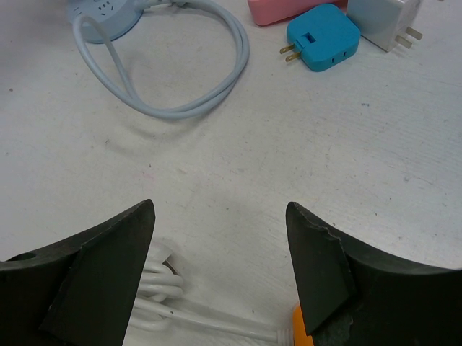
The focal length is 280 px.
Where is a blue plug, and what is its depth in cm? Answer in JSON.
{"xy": [323, 37], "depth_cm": 27.7}
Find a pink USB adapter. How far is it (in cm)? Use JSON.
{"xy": [267, 12], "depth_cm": 30.3}
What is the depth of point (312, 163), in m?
0.252
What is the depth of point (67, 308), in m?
0.073
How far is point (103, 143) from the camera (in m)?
0.318
